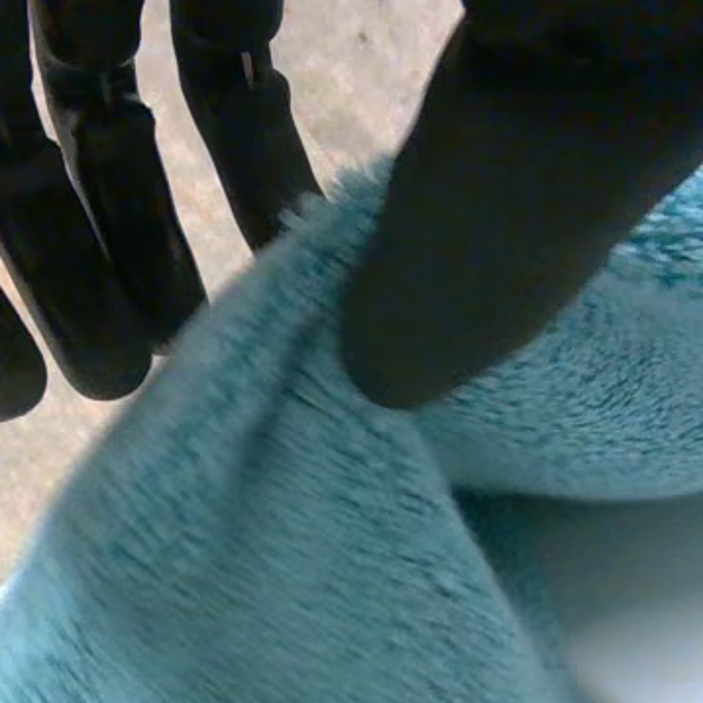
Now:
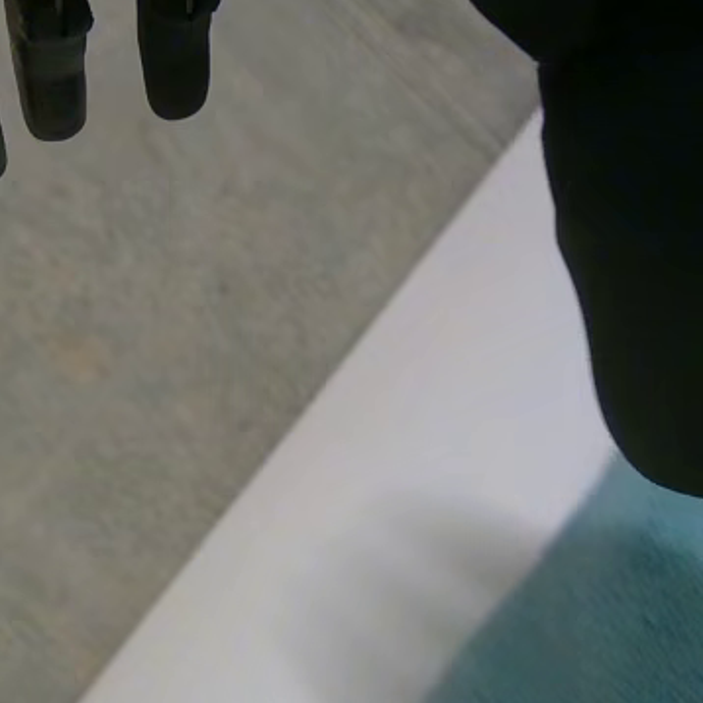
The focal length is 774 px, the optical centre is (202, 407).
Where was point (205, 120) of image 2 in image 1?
hidden
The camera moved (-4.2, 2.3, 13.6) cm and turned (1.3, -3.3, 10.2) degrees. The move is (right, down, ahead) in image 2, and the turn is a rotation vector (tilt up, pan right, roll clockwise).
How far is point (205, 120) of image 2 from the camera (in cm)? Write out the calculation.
In image 1: hidden, so can't triangulate
Depth by eye ≈ 52.1 cm
